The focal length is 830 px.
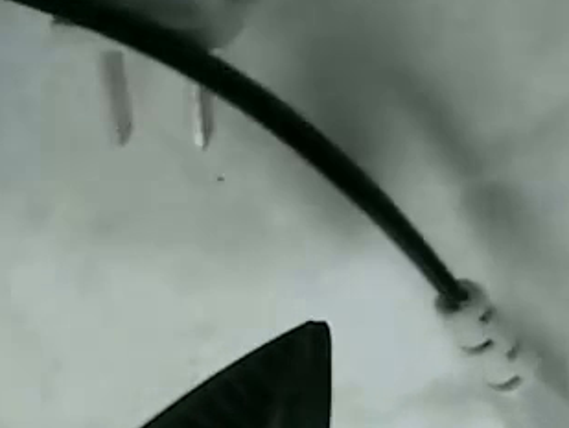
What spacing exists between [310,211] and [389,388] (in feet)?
0.124

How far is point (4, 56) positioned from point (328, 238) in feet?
0.185

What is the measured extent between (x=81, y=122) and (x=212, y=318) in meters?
0.040

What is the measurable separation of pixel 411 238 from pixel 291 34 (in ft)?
0.116

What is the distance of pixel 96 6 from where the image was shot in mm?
114

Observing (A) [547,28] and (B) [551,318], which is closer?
(A) [547,28]

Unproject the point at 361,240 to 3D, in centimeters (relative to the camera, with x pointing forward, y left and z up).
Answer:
(13.7, -1.3, -0.4)

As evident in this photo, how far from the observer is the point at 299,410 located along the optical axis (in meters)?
0.120

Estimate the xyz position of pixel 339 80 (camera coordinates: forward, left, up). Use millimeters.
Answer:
(125, -8, 20)

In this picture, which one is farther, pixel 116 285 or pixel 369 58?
pixel 116 285

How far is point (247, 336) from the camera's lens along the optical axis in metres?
0.148

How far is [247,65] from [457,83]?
3.1 centimetres

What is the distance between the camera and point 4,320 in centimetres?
15.2

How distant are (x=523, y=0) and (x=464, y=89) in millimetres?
15

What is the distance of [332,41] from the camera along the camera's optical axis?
12.3 centimetres

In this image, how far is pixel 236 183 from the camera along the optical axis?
13.5 cm

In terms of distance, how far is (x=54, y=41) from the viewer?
0.406 feet

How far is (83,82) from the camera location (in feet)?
0.427

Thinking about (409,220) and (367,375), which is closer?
(409,220)

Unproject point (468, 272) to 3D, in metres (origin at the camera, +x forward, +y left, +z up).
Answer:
(0.137, -0.031, -0.010)

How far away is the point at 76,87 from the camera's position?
131 millimetres
